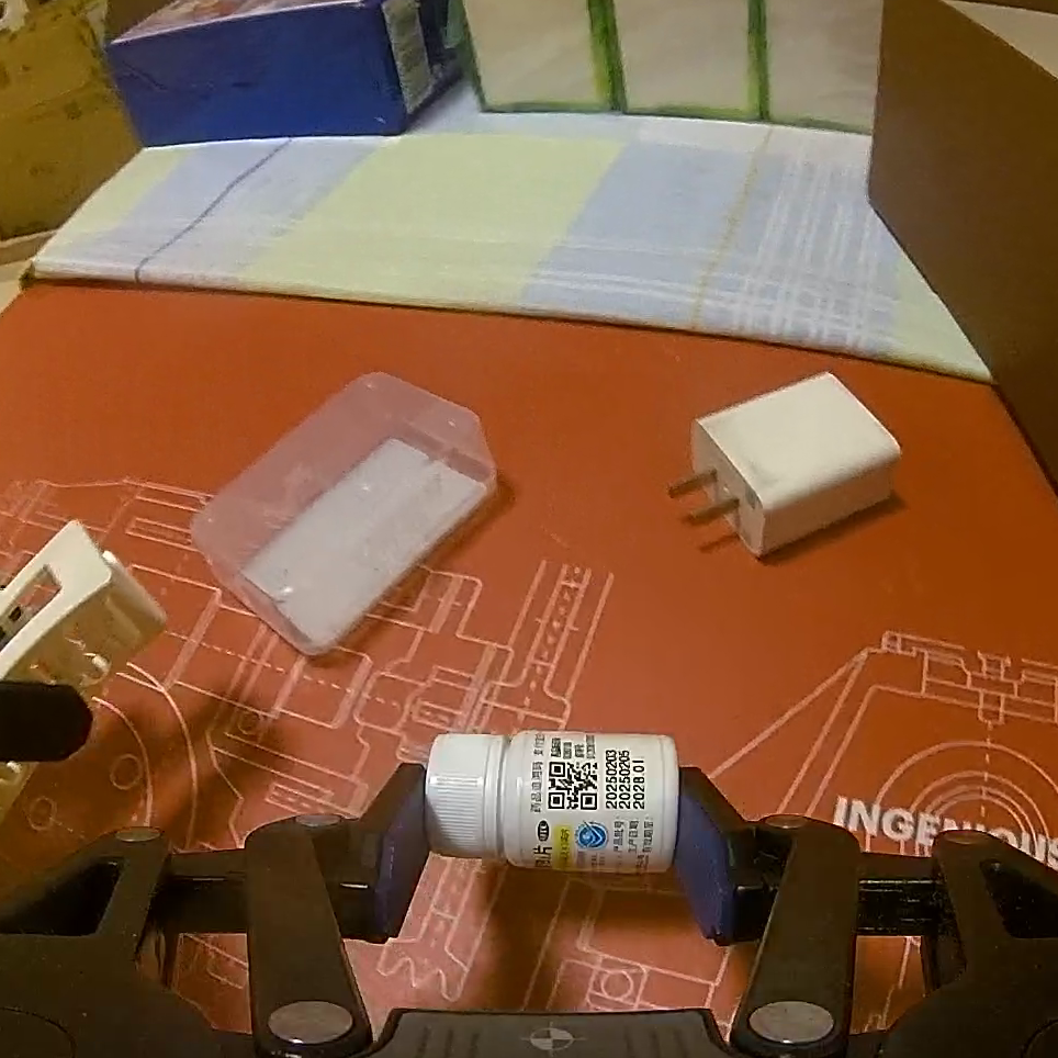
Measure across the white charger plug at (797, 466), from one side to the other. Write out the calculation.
Actual size ≈ 4.4 cm
Opposite edges: (764, 394), (826, 528)
Apparent size = √((826 - 764)² + (528 - 394)²) = 148 px
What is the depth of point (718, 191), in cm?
34.8
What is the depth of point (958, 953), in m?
0.066
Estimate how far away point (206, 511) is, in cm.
25.4
